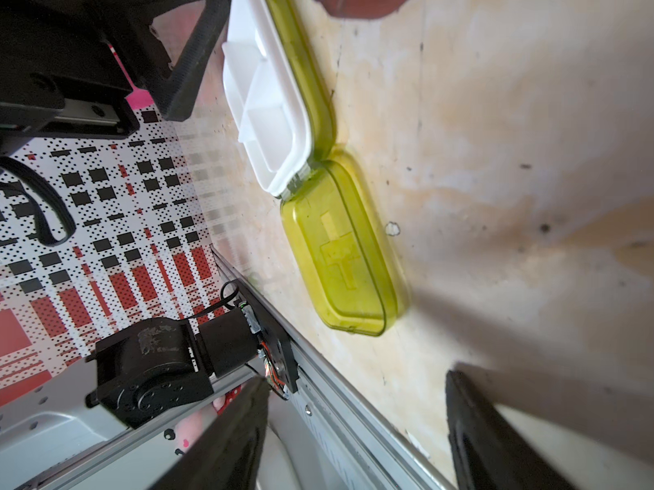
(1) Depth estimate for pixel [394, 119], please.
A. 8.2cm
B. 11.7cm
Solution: A
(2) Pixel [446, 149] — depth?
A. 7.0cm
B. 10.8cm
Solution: A
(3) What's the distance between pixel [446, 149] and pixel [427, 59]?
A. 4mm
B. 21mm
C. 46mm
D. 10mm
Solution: B
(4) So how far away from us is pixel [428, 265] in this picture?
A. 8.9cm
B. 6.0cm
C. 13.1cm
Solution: A
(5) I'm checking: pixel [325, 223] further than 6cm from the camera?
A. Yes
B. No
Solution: A
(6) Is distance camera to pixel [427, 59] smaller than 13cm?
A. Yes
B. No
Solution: A
